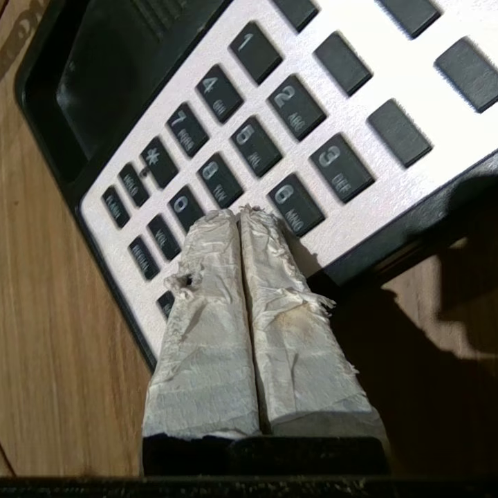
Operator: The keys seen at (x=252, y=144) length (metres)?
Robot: A ruler laid along the keys seen at (x=252, y=144) would read about 0.016 m.
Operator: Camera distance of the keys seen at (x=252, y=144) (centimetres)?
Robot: From the viewpoint of this photo, the keys seen at (x=252, y=144) is 13.2 cm away.
